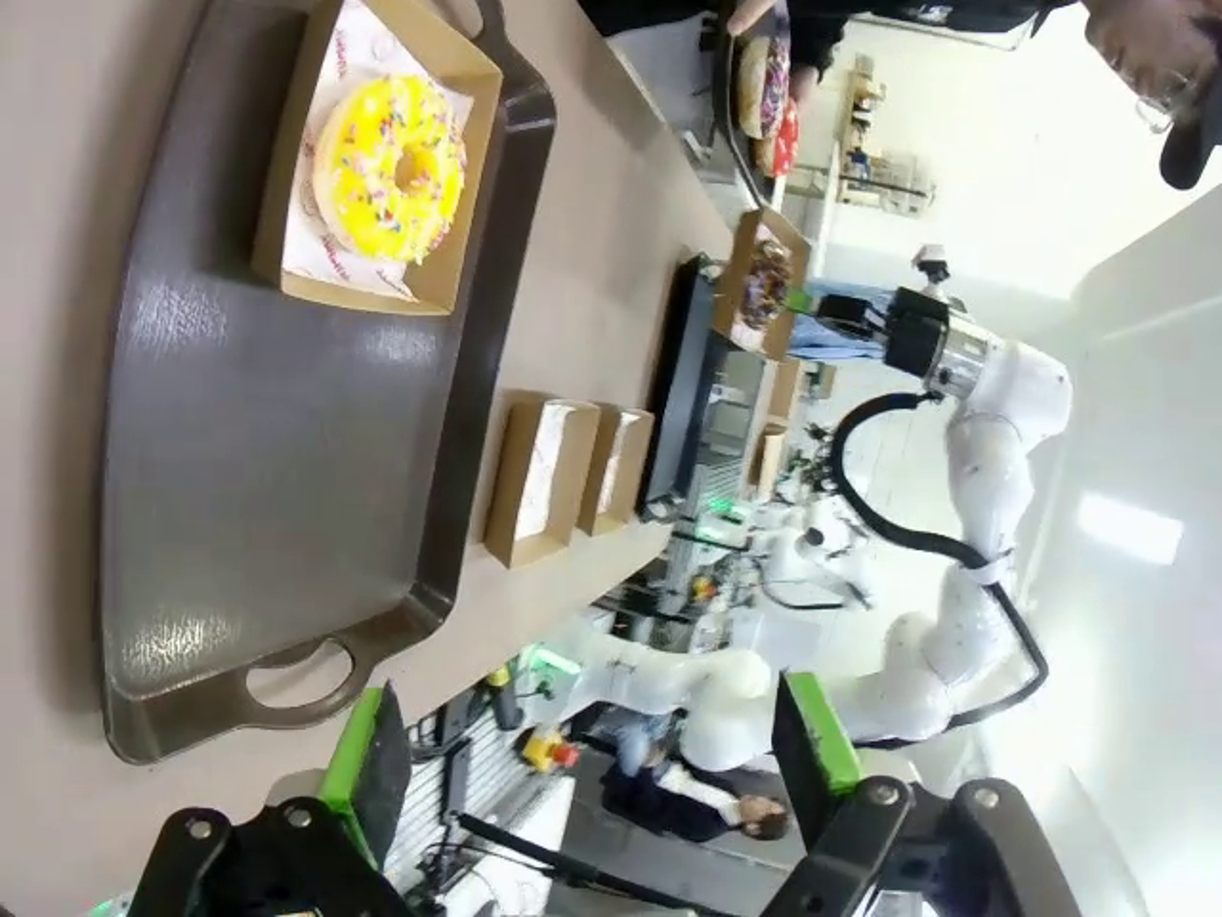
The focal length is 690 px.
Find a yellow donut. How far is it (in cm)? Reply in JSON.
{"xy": [392, 128], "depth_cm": 27.3}
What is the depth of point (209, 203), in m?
0.236
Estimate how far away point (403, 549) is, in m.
0.448
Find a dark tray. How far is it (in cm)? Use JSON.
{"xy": [294, 440], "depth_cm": 32.7}
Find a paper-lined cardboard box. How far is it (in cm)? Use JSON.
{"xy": [527, 453], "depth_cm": 53.6}
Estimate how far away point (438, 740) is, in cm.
87.6
